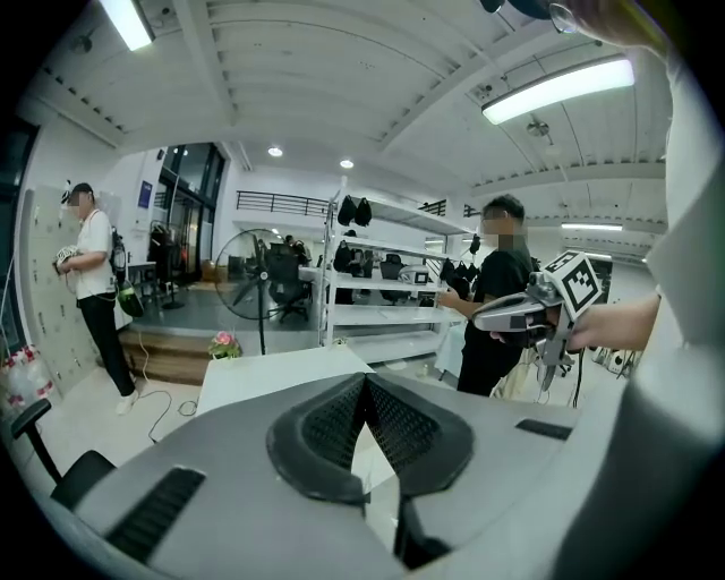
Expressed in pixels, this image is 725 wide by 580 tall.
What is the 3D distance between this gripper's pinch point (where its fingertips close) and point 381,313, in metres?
2.030

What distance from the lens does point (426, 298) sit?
3.609 metres

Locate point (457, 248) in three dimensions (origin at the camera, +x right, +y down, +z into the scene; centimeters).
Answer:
(165.1, -73.7, 276.6)

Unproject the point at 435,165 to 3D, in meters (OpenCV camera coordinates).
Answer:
(1.201, -2.082, 2.368)

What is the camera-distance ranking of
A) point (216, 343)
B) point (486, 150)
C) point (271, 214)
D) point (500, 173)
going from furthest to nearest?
1. point (271, 214)
2. point (500, 173)
3. point (486, 150)
4. point (216, 343)

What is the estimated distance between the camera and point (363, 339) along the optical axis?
2411mm

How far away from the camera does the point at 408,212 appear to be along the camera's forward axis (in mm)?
1787

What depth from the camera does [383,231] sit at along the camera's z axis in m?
5.149

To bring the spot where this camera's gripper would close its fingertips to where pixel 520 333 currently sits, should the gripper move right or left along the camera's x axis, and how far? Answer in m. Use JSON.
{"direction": "right", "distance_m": 0.228}

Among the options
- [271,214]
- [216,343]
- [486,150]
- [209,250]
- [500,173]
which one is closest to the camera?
[216,343]

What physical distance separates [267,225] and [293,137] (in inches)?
185.47

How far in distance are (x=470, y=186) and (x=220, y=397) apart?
165.87 inches

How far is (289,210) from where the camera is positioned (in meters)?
5.586

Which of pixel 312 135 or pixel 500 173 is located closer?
pixel 312 135

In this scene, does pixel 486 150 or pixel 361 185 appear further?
pixel 361 185

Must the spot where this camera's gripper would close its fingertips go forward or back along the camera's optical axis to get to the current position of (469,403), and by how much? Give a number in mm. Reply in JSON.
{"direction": "back", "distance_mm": 51}

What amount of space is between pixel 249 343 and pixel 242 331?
0.647 ft

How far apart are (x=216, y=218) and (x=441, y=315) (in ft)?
22.319

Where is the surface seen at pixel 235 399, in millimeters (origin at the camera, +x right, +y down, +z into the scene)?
(-425, 362, 430)

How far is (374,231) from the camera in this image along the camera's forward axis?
16.862ft

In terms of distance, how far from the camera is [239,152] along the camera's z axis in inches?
143.01

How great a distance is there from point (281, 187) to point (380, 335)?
6034mm

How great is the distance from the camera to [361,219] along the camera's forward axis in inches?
58.69

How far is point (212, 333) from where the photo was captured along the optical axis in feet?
5.524

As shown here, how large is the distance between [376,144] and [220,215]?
541.3 centimetres

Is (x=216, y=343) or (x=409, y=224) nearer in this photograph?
(x=216, y=343)

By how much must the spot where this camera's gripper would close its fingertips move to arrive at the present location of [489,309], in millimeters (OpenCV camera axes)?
(197, -22, 130)
